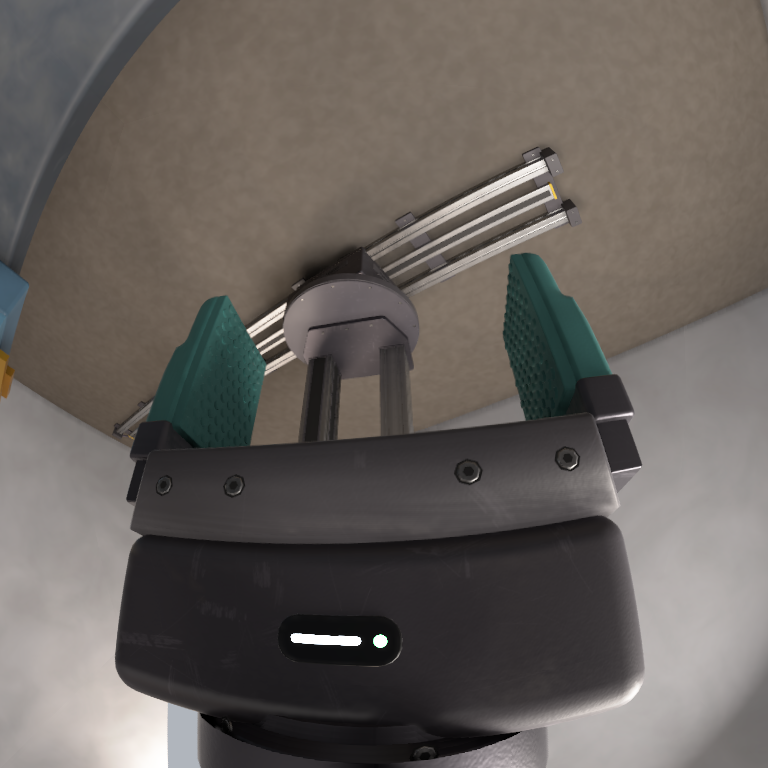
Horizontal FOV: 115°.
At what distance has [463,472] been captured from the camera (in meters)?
0.062

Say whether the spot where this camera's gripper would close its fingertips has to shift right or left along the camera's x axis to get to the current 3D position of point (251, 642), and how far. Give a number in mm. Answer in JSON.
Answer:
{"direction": "left", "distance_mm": 17}

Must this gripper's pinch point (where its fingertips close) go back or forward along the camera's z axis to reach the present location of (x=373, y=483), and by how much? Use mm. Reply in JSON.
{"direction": "back", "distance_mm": 65}

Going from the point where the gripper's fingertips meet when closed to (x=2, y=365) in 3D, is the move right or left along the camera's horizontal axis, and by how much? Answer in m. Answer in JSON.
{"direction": "left", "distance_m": 0.388}

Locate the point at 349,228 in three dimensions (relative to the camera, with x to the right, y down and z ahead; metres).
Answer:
(-0.110, -0.496, 1.155)

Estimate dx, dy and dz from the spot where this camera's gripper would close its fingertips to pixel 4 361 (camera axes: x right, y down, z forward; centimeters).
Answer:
(-37.7, 0.1, 12.2)

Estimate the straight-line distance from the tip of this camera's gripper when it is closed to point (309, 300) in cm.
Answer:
100.7

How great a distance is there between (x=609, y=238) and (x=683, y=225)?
1.125 ft

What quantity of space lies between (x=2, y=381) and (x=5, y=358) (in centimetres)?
5.8

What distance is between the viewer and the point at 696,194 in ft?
3.082

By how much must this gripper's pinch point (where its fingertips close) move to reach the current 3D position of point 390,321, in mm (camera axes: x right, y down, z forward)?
(24, -166, 1027)

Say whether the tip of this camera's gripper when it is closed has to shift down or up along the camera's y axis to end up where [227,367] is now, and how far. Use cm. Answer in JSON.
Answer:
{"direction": "down", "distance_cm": 1.9}

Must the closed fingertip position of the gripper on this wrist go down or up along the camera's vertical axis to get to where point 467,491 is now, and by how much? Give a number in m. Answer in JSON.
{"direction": "down", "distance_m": 0.042}

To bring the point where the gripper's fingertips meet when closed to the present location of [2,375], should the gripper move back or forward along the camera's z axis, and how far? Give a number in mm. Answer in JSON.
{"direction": "forward", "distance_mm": 139}

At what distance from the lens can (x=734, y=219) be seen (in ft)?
3.208

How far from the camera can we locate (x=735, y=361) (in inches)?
48.23

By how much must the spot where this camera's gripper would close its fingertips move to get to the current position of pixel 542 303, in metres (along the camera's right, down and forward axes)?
(0.046, 0.003, -0.035)

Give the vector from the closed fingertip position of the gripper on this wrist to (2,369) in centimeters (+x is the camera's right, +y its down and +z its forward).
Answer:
(-39.6, 0.9, 13.1)

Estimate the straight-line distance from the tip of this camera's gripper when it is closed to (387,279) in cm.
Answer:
111.8
